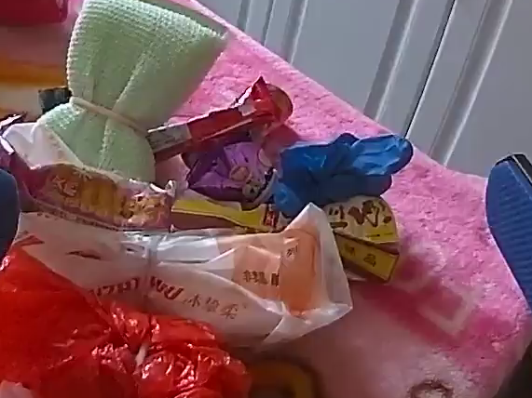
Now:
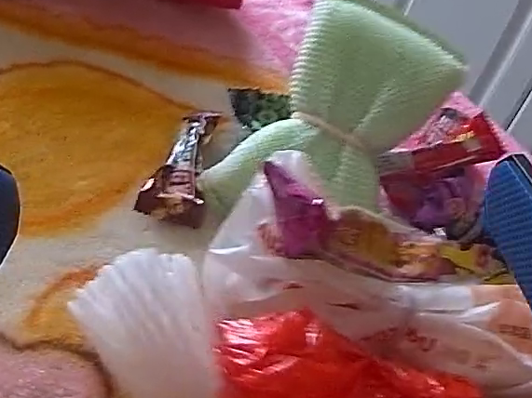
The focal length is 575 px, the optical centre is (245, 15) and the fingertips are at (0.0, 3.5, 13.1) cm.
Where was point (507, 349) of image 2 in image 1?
[249, 295]
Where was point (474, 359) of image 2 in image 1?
[222, 307]
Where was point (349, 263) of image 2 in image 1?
[72, 214]
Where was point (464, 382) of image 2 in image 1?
[199, 327]
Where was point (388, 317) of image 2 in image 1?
[126, 267]
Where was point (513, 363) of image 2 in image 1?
[258, 310]
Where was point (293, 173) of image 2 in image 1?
[31, 142]
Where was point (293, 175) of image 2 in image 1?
[31, 143]
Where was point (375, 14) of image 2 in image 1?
[134, 0]
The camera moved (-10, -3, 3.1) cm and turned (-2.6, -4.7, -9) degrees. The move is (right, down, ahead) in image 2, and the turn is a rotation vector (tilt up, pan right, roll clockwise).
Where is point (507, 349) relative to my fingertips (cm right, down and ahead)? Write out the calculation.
In image 1: (249, 295)
Lens distortion: too large to triangulate
Estimated depth ≈ 17.9 cm
Right of the camera ≈ 10.2 cm
Down from the camera ≈ 13.0 cm
From the fingertips = (right, down, depth) - fingertips = (10.2, 13.0, 17.9) - (0.0, 3.5, 13.1) = (10.2, 9.5, 4.8) cm
Would closing now pinch that exact spot? no
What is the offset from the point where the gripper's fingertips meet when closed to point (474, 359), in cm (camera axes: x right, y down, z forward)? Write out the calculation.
In image 1: (222, 307)
Lens distortion: too large to triangulate
Estimated depth ≈ 18.3 cm
Right of the camera ≈ 9.0 cm
Down from the camera ≈ 13.6 cm
From the fingertips = (right, down, depth) - fingertips = (9.0, 13.6, 18.3) - (0.0, 3.5, 13.1) = (9.0, 10.1, 5.2) cm
Would closing now pinch that exact spot? no
